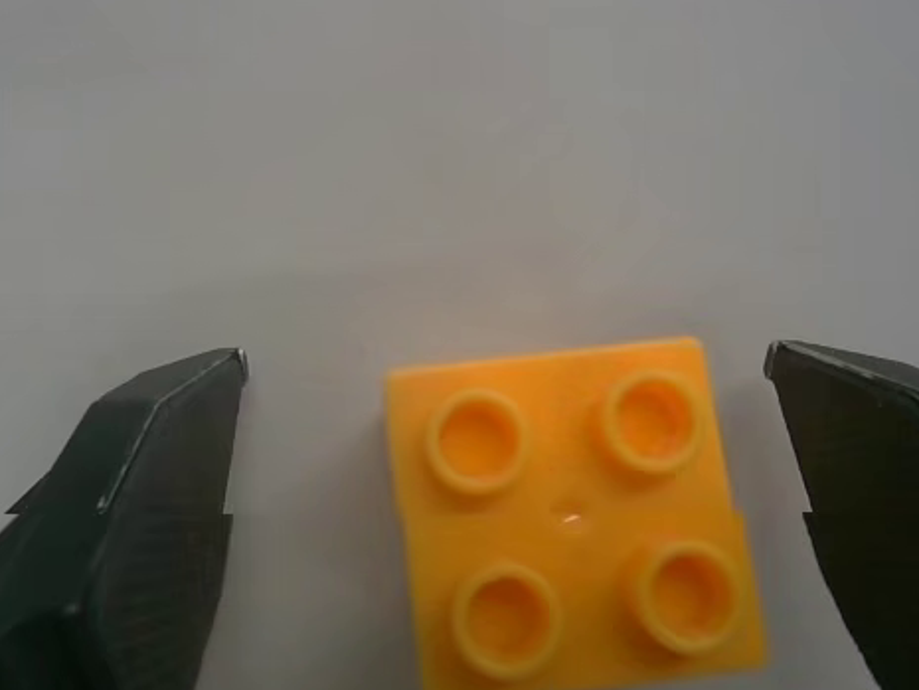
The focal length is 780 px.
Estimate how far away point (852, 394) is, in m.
0.079
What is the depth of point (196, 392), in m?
0.082
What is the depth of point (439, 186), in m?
0.115
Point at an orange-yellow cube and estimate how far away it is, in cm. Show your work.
Pixel: (578, 544)
Edges: (550, 355), (596, 688)
Size in the image = √((596 - 550)² + (688 - 355)²) = 336 px
Actual size ≈ 3.4 cm
Depth = focal length × actual size / size in the image = 780 × 3.4 / 336 = 7.9 cm
